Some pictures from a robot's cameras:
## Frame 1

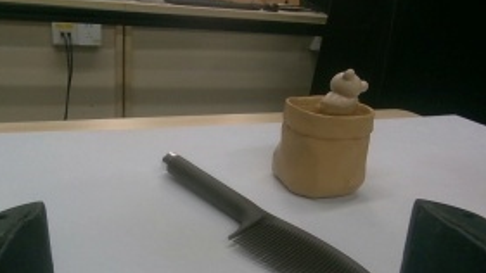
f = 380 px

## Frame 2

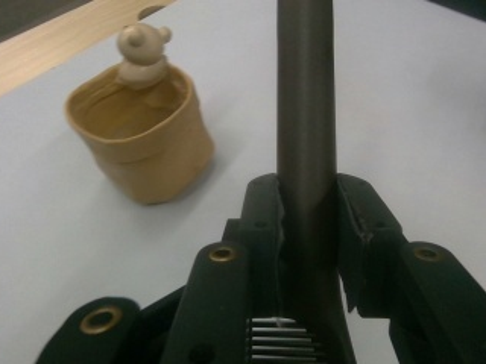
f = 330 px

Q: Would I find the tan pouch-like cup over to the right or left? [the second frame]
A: Left
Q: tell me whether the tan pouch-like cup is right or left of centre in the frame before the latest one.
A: Right
